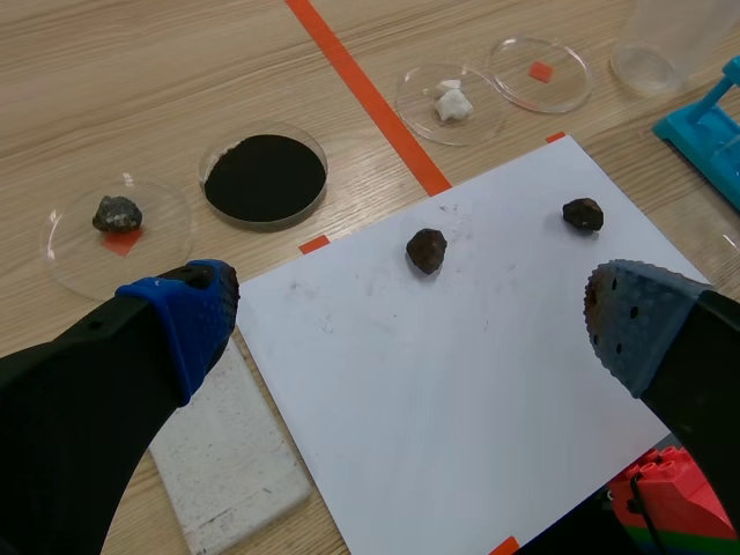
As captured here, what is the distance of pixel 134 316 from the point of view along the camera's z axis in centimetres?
8.1

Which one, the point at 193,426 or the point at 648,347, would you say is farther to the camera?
the point at 193,426

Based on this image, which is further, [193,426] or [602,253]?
[602,253]

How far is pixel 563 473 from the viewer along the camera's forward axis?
245 mm

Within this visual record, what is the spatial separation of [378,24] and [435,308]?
0.922ft

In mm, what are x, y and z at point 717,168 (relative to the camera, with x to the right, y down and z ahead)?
(264, -91, 346)

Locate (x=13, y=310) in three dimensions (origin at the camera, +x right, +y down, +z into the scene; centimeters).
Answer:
(-21.6, 1.5, 27.0)

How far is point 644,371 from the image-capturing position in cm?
9.0

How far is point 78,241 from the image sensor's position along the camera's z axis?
0.962ft

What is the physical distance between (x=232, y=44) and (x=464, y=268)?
0.273 metres

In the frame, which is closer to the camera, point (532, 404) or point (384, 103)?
point (532, 404)

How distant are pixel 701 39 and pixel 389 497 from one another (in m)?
0.411

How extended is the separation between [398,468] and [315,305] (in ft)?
0.341

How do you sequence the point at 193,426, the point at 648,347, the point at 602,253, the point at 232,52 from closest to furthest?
the point at 648,347, the point at 193,426, the point at 602,253, the point at 232,52

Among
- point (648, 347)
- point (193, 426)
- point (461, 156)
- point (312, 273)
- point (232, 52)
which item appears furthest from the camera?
point (232, 52)

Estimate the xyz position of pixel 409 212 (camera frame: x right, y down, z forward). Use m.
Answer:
(0.025, -0.051, 0.315)

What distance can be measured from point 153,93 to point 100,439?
13.87 inches

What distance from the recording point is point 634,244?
322 millimetres

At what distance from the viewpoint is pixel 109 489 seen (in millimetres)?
76

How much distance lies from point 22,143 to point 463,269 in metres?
0.325

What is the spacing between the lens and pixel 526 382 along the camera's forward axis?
0.267 metres

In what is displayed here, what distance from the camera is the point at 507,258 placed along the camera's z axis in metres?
0.306

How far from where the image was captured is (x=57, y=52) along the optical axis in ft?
1.192
